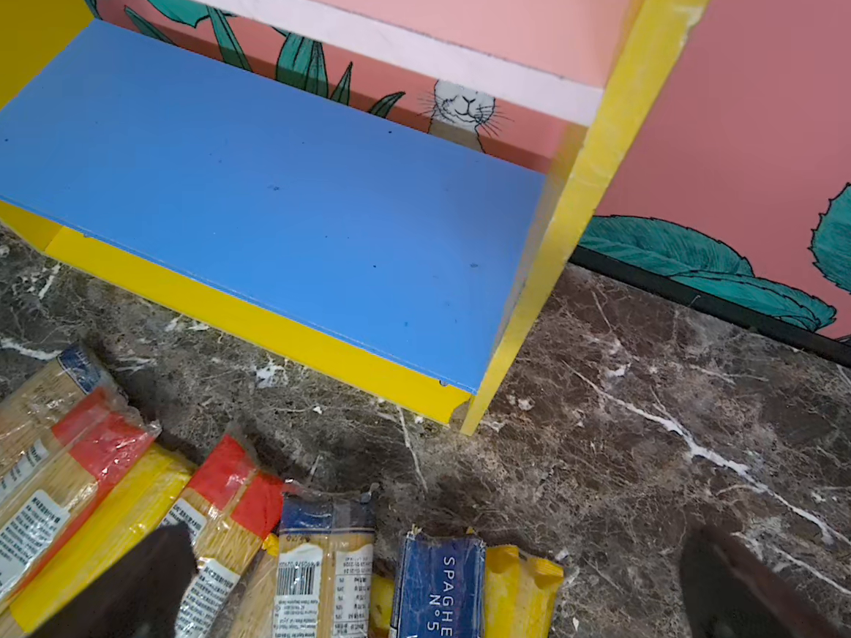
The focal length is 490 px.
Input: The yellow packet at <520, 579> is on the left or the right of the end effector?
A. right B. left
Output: A. right
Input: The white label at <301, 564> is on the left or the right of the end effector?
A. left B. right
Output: A. left
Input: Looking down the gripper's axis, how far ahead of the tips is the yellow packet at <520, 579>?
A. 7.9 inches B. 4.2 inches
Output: A. 7.9 inches
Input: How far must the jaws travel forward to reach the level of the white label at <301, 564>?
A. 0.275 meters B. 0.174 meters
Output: B. 0.174 meters
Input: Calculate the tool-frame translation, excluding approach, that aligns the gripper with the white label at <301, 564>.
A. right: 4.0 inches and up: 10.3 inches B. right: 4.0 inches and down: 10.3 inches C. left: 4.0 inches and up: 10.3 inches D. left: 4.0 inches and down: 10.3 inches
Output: D. left: 4.0 inches and down: 10.3 inches
